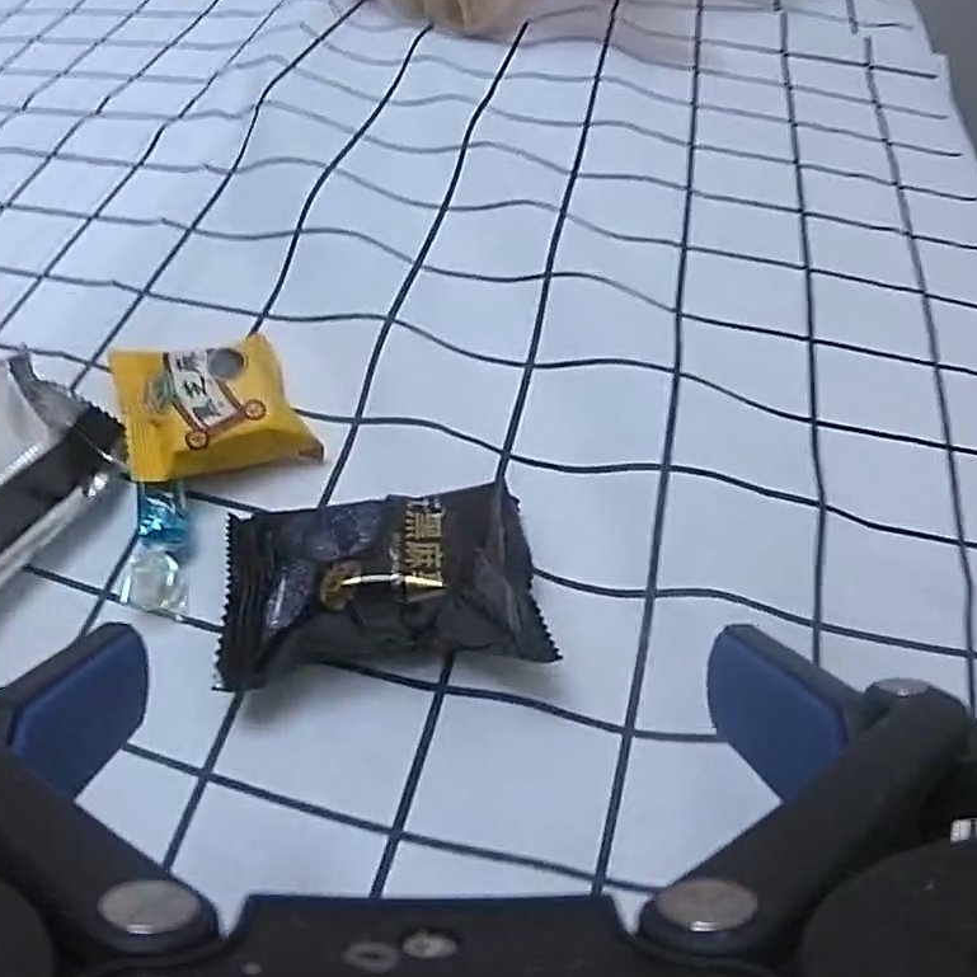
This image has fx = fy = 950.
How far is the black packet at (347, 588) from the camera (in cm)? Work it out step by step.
Actual span ≈ 7.3 cm
Edges: (227, 600), (532, 570)
Span in pixels = √((532 − 227)² + (600 − 570)²) = 306 px
Distance = focal length × actual span ÷ span in pixels = 950 × 7.3 ÷ 306 = 22.7 cm
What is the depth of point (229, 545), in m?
0.23
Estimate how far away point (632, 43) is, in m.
0.45
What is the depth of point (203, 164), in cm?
37.9
